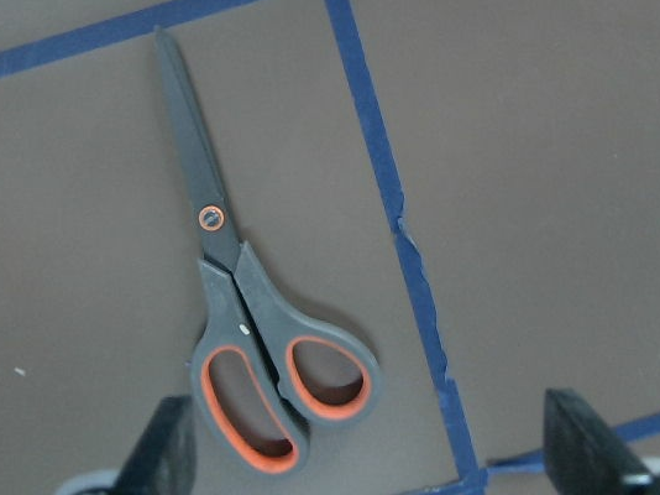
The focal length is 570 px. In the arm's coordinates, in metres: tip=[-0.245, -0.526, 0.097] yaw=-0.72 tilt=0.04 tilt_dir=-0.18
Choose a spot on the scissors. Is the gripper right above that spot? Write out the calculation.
Scissors: pixel (255, 331)
Going straight down, the gripper lands at: (343, 312)
Gap right in the picture ≈ -0.039 m
Gap up in the picture ≈ -0.007 m
Picture right, in the arm's axes = (cos(yaw), sin(yaw)) = (cos(-0.72), sin(-0.72)) = (0.752, -0.659)
Picture up, in the arm's axes = (-sin(yaw), cos(yaw)) = (0.659, 0.752)
Move = gap right · picture right + gap up · picture up = -0.039 · (0.752, -0.659) + (-0.007) · (0.659, 0.752) = (-0.034, 0.020) m
Goal = tip + move = (-0.245, -0.526) + (-0.034, 0.020) = (-0.279, -0.506) m
Distance to move = √((-0.034)² + 0.020²) = 0.039 m
Lined up (within 0.02 m)? 0.039 ≥ 0.02, so no
